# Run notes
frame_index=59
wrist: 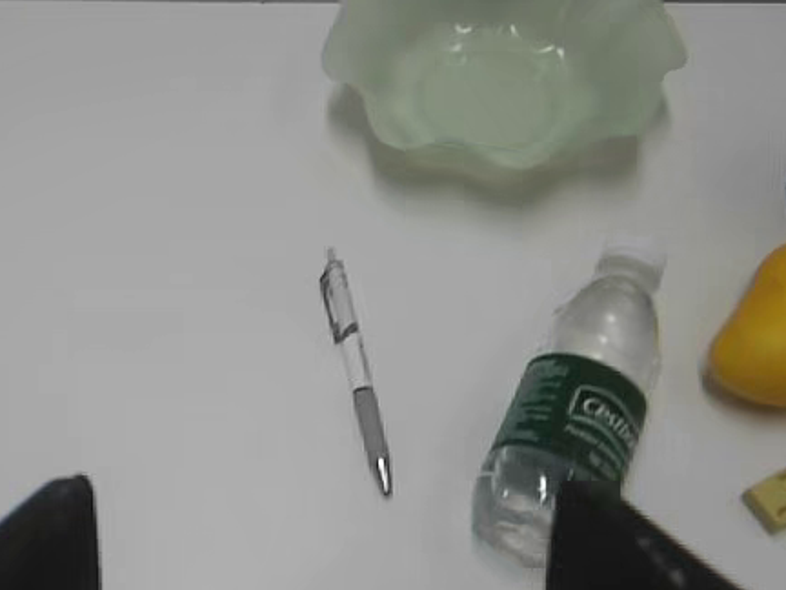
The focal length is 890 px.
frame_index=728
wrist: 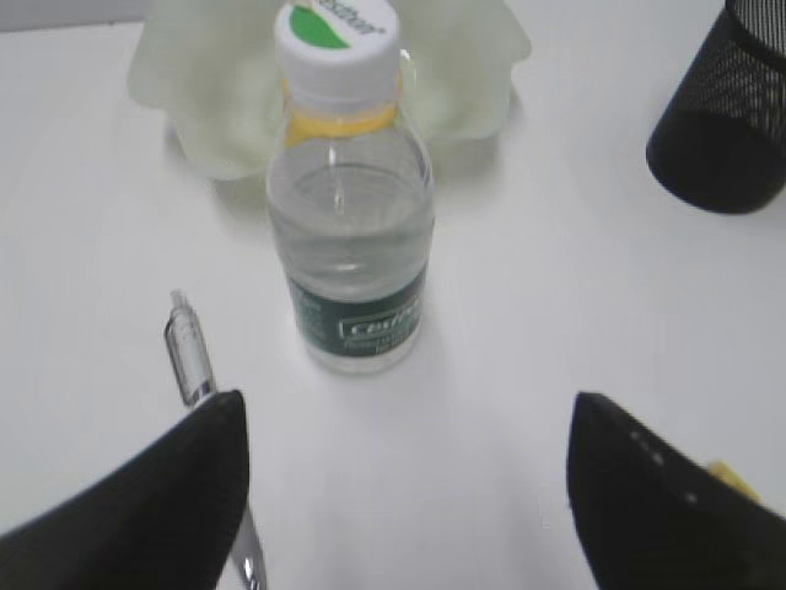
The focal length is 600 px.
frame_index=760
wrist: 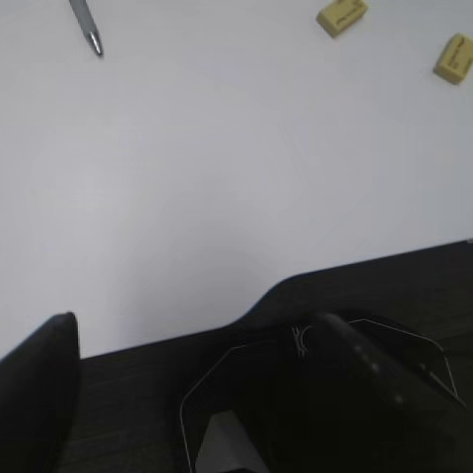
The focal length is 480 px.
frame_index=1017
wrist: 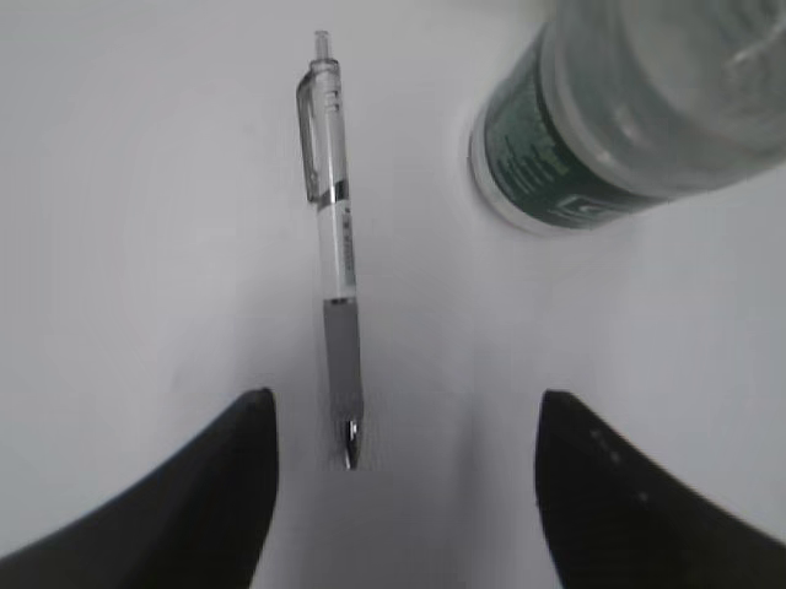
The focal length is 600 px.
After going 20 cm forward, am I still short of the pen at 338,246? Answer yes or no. No
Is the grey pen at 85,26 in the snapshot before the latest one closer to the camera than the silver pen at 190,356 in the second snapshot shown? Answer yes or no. No
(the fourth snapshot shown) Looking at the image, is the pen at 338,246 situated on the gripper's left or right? Left
